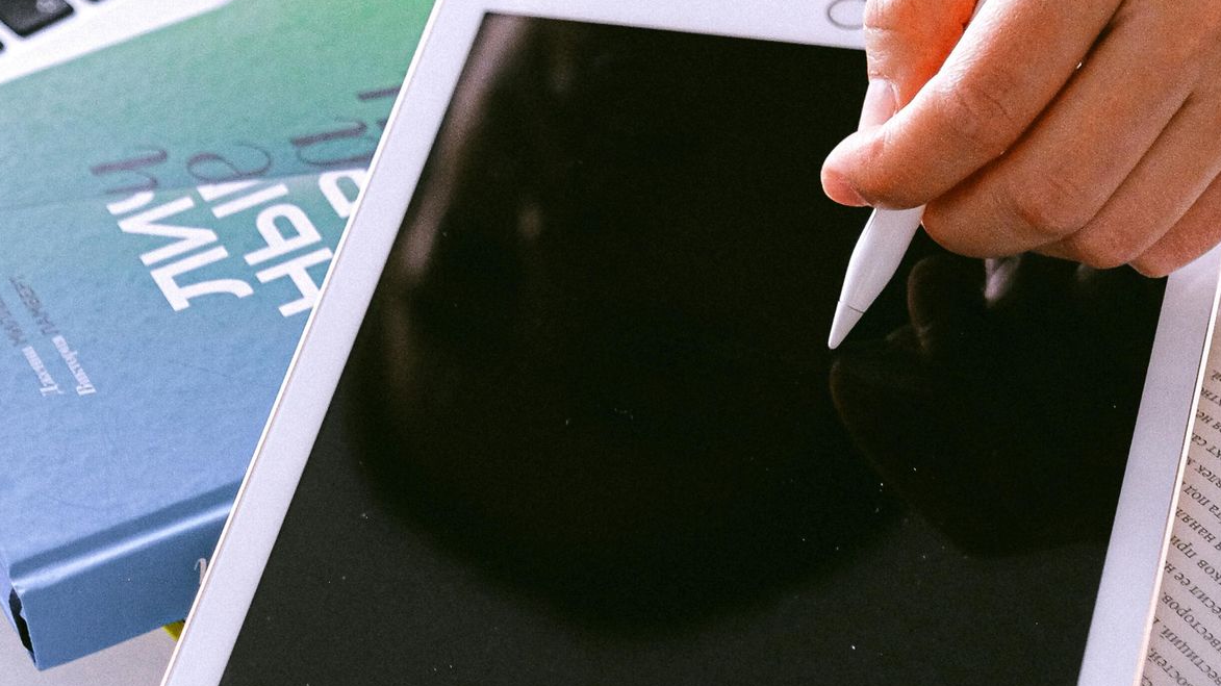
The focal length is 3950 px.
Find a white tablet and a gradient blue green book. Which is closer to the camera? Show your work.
White tablet: pixel (684, 482), depth ≈ 69.7 cm
Gradient blue green book: pixel (159, 249), depth ≈ 77.2 cm
Comparison: 69.7 < 77.2
Answer: white tablet
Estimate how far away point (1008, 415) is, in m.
0.71
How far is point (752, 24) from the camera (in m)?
0.79
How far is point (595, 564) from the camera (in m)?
0.68
